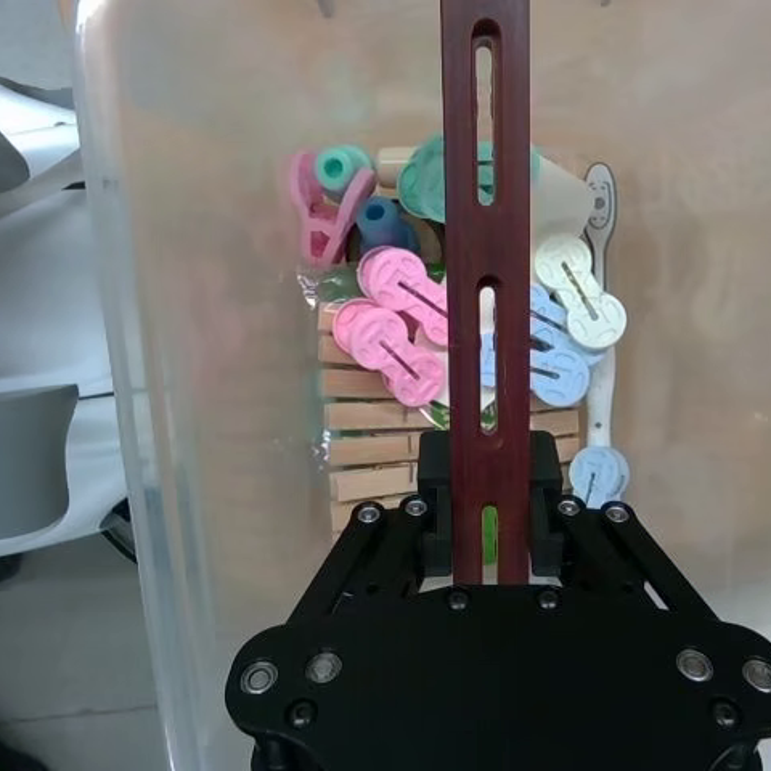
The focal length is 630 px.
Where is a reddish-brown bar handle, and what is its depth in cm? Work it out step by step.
Pixel: (487, 236)
Endpoints: (449, 292), (529, 291)
Size in the image = √((529 - 449)² + (292 - 291)²) = 80 px
Physical size ≈ 1.9 cm
Depth = focal length · physical size / size in the image = 630 · 1.9 / 80 = 15.0 cm
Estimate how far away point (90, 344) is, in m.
0.484
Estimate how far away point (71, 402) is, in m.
0.378
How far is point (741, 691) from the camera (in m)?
0.105
